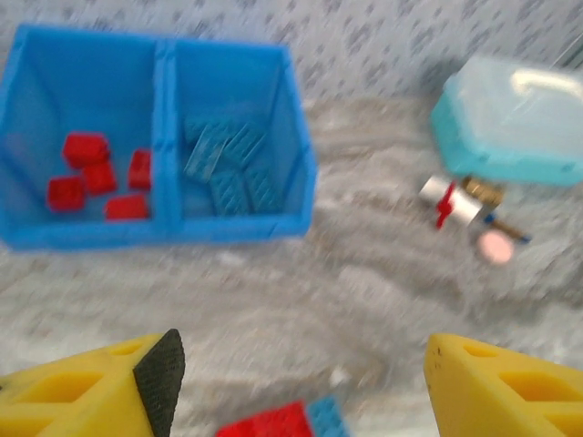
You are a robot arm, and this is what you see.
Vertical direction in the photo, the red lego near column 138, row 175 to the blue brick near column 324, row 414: down.
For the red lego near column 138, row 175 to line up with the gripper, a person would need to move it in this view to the right.
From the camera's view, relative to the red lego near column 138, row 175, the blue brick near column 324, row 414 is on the right.
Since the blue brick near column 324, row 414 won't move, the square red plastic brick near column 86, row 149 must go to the right in the image to meet it.
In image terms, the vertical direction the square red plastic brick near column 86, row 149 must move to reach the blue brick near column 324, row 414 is down.
